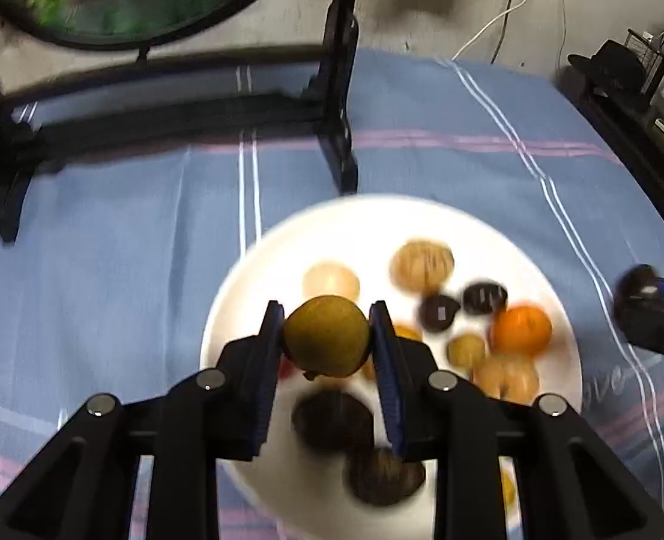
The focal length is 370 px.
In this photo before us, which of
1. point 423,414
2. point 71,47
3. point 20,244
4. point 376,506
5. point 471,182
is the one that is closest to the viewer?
point 423,414

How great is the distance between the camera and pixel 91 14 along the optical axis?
0.18 metres

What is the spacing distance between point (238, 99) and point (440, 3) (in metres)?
0.85

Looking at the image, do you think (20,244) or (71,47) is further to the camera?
(20,244)

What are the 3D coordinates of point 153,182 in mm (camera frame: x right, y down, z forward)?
(-165, -76, 304)

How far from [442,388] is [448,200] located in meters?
0.28

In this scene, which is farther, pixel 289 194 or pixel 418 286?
pixel 289 194

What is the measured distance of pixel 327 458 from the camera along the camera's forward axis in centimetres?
19.3

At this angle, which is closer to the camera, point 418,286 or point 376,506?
point 376,506

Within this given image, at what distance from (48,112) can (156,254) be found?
0.963 ft

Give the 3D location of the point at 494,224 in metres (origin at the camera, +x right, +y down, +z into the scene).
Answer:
(0.152, -0.039, 0.319)

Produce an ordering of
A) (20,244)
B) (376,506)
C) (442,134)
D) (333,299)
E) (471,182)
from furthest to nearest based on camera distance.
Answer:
(442,134)
(471,182)
(20,244)
(376,506)
(333,299)

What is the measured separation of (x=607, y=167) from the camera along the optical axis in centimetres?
39.0

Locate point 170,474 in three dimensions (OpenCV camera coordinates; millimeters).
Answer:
(-29, 39, 56)

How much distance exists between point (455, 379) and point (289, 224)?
19.5 centimetres

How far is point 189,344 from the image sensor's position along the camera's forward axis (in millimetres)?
233

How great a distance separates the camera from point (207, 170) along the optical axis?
1.053ft

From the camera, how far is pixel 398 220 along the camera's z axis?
11.15 inches

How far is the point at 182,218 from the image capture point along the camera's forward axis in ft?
0.94

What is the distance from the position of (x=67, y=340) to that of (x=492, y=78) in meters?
0.61

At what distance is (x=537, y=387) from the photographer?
0.669ft

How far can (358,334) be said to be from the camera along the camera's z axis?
11.3cm

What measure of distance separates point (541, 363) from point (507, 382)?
2.40 inches
